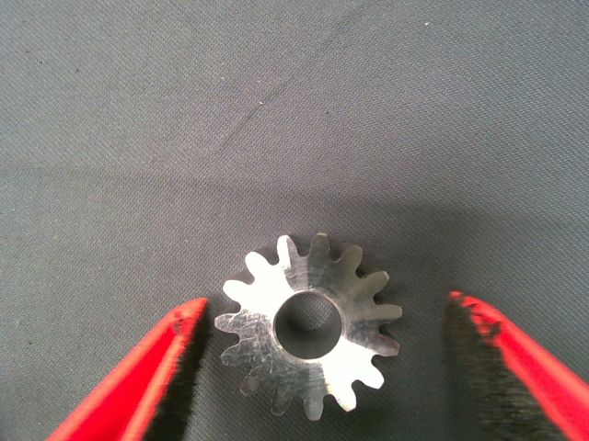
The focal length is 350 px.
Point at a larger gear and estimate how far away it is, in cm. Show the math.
Location: (328, 374)
Edge pixels: (228, 314), (389, 337)
Size in the image = √((389 − 228)² + (337 − 314)²) = 163 px
Real size ≈ 4.2 cm
Depth = focal length × real size / size in the image = 350 × 4.2 / 163 = 9.0 cm
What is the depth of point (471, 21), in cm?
10.4
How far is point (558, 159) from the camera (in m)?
0.10
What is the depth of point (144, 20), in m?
0.10
